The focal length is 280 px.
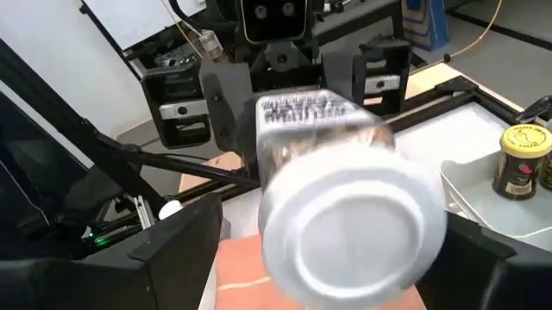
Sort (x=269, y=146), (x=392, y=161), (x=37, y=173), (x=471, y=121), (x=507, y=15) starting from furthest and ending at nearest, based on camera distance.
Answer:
1. (x=507, y=15)
2. (x=37, y=173)
3. (x=471, y=121)
4. (x=269, y=146)
5. (x=392, y=161)

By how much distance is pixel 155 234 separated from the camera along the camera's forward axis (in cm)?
6.9

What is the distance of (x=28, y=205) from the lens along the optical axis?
59.1cm

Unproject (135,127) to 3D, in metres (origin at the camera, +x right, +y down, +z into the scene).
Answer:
(-1.728, -0.332, 3.284)

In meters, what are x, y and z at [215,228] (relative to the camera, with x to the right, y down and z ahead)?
(-0.023, 0.025, 0.095)

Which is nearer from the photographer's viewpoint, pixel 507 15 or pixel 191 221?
pixel 191 221

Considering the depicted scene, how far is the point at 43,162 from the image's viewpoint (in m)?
1.582

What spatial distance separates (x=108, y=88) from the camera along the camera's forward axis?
3024 millimetres

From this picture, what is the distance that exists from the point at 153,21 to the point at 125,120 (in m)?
1.191

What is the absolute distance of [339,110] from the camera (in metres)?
0.098

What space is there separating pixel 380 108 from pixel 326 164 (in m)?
0.176

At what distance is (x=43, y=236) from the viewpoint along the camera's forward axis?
600 millimetres

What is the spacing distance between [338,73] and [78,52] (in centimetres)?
348.9

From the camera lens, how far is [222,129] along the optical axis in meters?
0.185

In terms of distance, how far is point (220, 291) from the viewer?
449 millimetres

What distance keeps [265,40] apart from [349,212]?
0.161 m

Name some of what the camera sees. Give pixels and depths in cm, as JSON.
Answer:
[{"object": "white cap", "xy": [354, 226], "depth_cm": 6.5}]

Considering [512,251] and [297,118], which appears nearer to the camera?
[512,251]
